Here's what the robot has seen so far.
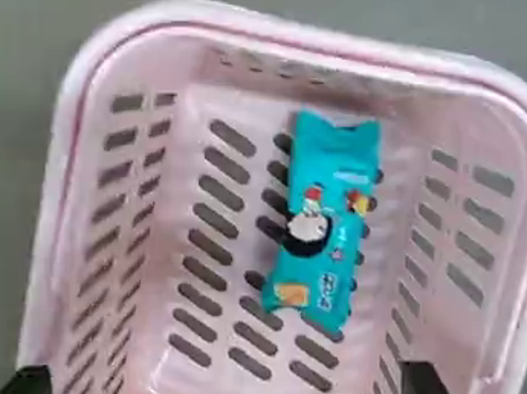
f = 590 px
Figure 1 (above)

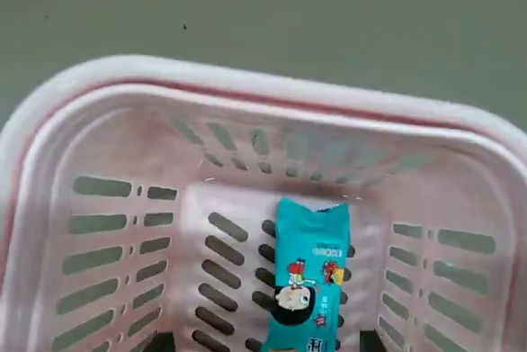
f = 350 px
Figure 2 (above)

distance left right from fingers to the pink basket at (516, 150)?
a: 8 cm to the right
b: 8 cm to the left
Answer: a
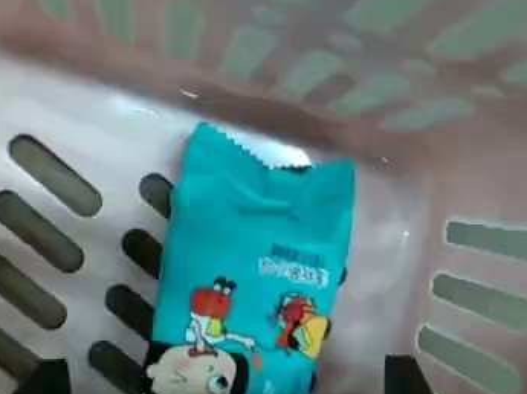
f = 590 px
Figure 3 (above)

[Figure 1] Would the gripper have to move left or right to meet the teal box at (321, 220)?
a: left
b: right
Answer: b
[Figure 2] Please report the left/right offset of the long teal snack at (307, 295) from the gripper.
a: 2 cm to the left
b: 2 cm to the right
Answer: b
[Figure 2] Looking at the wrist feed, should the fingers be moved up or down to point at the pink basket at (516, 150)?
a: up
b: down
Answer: a
